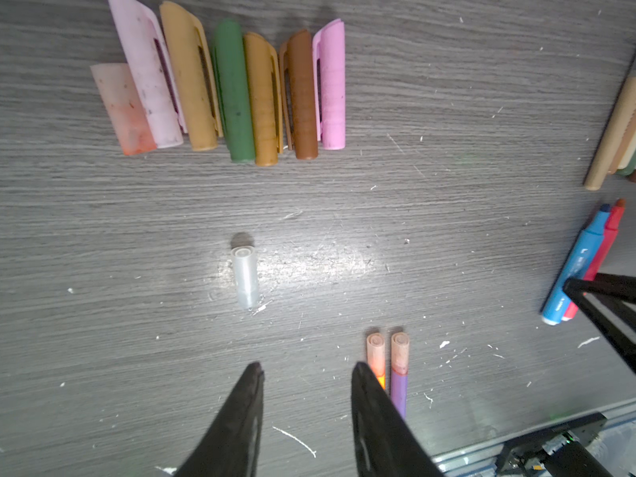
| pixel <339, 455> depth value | 0.310 m |
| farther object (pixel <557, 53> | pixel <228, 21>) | pixel <557, 53> |
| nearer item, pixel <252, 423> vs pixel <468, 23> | pixel <252, 423> |
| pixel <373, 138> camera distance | 0.169 m |
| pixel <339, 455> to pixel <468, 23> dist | 0.384 m |
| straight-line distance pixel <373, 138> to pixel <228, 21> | 0.098 m |
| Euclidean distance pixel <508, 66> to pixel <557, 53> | 0.039 m |
